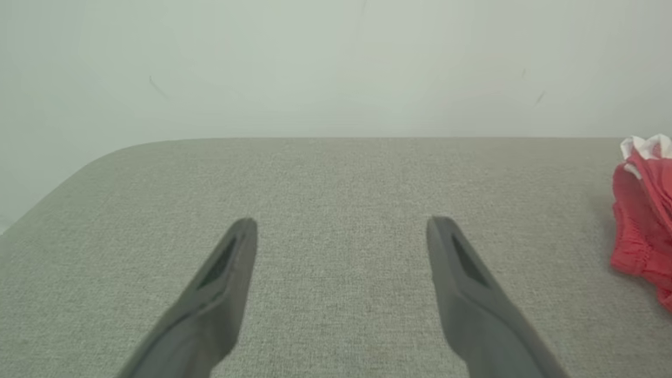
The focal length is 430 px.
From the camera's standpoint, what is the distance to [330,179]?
40.4cm

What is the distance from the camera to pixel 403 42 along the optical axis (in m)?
0.626

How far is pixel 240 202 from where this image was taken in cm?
37.3

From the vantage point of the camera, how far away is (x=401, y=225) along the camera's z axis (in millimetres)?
332

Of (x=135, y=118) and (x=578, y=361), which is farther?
(x=135, y=118)

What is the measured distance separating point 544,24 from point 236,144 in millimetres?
463

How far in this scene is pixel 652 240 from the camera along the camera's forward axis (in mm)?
269

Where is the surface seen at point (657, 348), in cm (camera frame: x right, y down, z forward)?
(18.7, 9.2, 23.4)

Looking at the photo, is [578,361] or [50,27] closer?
[578,361]

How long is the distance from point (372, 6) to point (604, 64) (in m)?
0.356

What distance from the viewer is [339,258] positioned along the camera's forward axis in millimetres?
303

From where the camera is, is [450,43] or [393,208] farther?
[450,43]

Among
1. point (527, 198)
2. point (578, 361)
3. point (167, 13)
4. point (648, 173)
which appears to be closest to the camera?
point (578, 361)

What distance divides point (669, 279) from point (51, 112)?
825 millimetres

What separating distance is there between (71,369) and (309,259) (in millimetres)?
162

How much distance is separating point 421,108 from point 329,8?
0.658ft

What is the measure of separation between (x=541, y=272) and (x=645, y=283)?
67mm

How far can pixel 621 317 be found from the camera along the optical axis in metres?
0.252

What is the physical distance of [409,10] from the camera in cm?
60.6

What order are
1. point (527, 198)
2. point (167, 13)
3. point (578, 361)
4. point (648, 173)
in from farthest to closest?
point (167, 13) → point (527, 198) → point (648, 173) → point (578, 361)

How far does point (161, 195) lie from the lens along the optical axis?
15.70 inches

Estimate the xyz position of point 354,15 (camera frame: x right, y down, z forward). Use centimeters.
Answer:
(2.6, -24.5, 61.2)

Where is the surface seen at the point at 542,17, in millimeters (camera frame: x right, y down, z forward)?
(290, -241, 603)
